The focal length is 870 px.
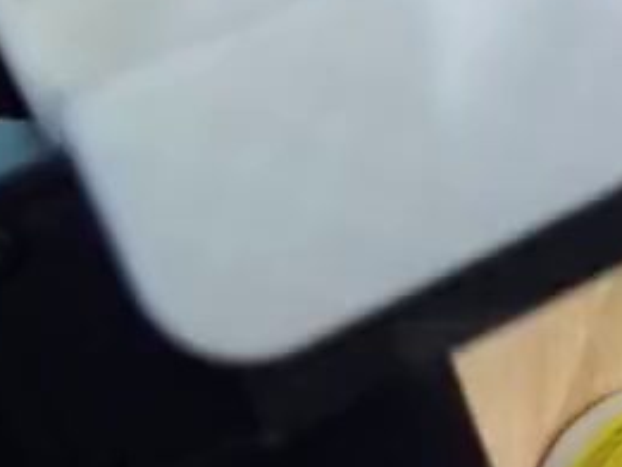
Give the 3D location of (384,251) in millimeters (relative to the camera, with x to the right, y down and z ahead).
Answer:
(7, 2, 83)

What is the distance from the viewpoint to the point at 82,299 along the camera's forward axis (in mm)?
82

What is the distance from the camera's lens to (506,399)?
1.489ft

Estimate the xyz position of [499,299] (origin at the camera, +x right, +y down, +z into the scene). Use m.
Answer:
(0.018, 0.006, 0.091)

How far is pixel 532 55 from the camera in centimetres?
8.7

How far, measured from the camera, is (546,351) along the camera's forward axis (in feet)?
1.50

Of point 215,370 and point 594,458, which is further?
point 594,458

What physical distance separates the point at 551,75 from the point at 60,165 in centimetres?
4.8

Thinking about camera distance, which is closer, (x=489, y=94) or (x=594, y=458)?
(x=489, y=94)

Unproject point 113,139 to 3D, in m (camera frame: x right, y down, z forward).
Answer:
(-0.018, -0.008, 0.076)

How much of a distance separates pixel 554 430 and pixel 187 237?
0.42 m

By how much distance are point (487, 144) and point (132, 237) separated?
0.114 ft

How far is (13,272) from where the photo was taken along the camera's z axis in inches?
3.19

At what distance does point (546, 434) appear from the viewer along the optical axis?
1.540 feet

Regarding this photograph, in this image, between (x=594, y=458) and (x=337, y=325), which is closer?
(x=337, y=325)

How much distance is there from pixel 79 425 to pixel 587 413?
42.5 centimetres

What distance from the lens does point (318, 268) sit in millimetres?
82

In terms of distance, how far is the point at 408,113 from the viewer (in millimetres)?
83

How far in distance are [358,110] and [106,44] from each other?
0.05m

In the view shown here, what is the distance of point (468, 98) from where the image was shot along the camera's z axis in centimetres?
8.5
